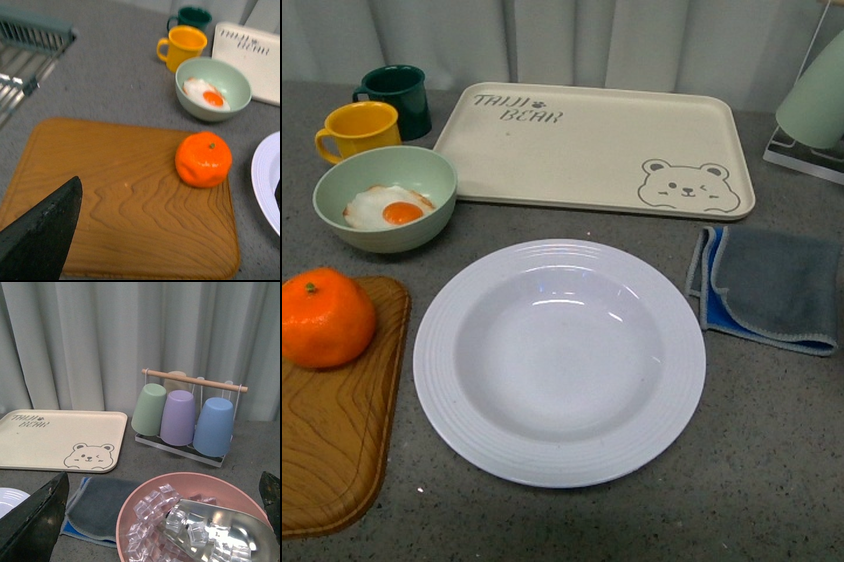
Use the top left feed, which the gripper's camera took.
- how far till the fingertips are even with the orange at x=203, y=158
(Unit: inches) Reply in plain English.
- The forward distance from the fingertips along the gripper's pointing direction to the orange at x=203, y=158 is 7 inches.
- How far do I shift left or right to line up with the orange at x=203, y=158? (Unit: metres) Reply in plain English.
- The TCP must translate sideways to align with the orange at x=203, y=158, by 0.05 metres right.
